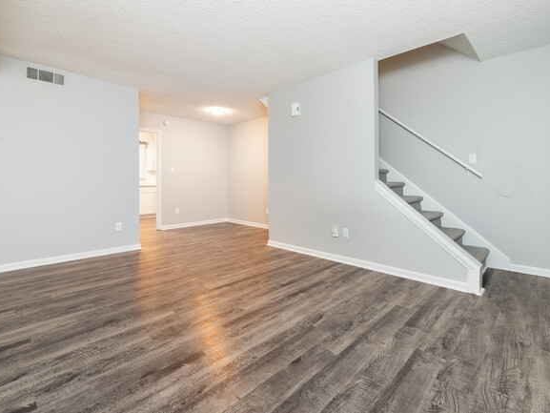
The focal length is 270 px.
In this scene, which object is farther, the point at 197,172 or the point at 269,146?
the point at 197,172

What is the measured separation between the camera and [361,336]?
183cm

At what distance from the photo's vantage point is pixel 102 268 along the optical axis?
3.22 meters

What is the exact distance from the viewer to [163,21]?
92.3 inches

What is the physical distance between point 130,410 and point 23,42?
348 cm

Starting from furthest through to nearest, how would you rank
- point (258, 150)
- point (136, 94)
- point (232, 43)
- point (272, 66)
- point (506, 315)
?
point (258, 150) → point (136, 94) → point (272, 66) → point (232, 43) → point (506, 315)

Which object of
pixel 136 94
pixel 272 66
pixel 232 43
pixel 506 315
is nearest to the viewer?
pixel 506 315

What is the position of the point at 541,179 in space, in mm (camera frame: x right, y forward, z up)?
(2811, 2979, 282)

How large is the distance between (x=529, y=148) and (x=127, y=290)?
440 centimetres

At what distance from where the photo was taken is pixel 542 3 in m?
2.17

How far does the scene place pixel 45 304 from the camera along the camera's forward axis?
7.38 feet

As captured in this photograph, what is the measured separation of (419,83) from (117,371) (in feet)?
14.4

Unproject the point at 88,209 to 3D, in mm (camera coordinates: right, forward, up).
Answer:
(-2527, 3643, -38)

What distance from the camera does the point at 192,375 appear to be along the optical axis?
143cm

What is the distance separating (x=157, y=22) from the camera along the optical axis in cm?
236

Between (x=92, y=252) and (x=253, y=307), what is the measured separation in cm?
274

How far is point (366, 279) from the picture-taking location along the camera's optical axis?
2918mm

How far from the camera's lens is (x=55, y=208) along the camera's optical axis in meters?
3.38

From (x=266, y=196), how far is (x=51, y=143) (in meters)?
3.86

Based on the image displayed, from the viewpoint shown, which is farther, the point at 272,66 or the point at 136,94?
the point at 136,94

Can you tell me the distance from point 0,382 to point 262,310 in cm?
154

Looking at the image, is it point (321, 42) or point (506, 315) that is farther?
point (321, 42)

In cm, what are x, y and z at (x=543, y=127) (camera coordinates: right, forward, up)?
(280, 295, 83)
